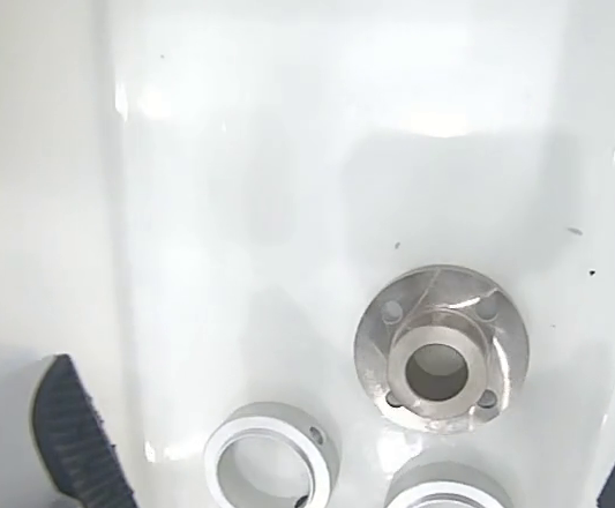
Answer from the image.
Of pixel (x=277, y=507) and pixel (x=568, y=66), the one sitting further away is pixel (x=277, y=507).
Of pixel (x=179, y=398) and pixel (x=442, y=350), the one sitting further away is pixel (x=179, y=398).
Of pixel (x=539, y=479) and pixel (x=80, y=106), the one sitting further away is pixel (x=80, y=106).
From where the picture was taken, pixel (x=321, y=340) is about 193 millimeters away.
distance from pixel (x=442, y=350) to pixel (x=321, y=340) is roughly 49 millimeters
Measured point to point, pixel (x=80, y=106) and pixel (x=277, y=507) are 156 millimeters apart.
